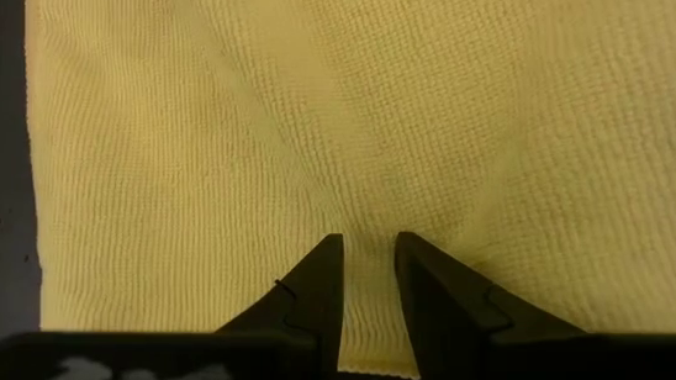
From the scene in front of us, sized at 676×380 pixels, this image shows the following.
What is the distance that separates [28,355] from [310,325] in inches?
1.36

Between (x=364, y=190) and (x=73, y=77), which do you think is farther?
(x=73, y=77)

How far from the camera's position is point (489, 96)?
10.8cm

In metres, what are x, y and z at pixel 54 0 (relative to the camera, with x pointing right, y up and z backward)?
(-0.106, 0.071, -0.145)

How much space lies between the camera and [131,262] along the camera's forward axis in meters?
0.130

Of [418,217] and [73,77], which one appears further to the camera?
[73,77]

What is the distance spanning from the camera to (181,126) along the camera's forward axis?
5.19 inches

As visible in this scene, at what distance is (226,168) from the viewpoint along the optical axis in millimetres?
127

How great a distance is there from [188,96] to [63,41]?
2.27 inches

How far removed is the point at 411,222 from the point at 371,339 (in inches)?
1.33

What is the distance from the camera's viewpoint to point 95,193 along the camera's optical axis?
0.134 meters

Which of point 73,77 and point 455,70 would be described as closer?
point 455,70

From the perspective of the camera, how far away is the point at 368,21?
116mm

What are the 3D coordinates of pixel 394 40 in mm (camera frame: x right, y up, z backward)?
(16, 43, -115)

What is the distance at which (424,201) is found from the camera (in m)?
0.110

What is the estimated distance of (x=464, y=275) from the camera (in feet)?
0.259

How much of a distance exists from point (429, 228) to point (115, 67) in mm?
121

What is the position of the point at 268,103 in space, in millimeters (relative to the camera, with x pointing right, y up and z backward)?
(-21, 27, -121)

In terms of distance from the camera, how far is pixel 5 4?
0.154 meters

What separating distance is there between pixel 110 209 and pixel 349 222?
0.270ft

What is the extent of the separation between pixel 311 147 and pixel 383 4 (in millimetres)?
46
